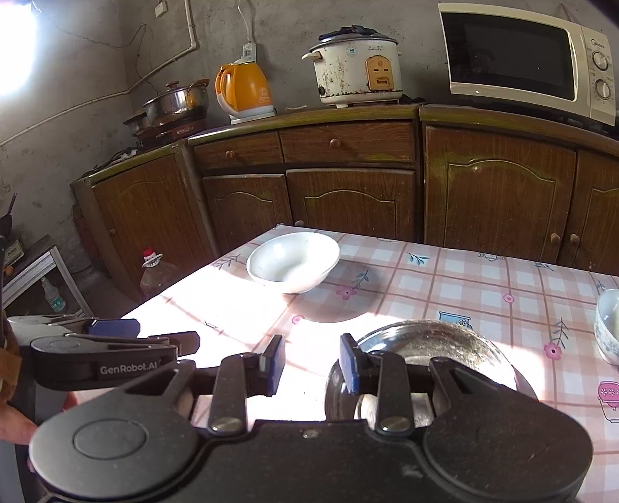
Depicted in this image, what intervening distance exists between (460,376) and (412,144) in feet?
2.13

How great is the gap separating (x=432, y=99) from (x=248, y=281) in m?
0.94

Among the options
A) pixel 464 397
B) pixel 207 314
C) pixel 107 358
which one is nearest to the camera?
pixel 464 397

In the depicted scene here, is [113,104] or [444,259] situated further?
[113,104]

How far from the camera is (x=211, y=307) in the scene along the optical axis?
471 millimetres

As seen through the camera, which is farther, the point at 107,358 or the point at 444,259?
the point at 444,259

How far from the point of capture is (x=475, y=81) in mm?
482

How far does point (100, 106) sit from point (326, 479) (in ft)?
7.75

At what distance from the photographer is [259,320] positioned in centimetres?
43.5

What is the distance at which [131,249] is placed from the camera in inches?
40.09

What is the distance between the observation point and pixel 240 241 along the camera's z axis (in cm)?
106.3

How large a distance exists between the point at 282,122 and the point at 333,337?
0.61 metres

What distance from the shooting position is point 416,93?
34.89 inches

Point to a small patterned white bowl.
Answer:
(607, 325)

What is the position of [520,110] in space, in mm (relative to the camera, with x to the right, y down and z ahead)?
(525, -403, 488)

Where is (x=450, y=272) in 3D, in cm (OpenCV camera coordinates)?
(24.0, 0.1, 45.2)

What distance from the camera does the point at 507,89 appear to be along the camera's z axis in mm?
448

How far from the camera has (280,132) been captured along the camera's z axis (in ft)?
2.43
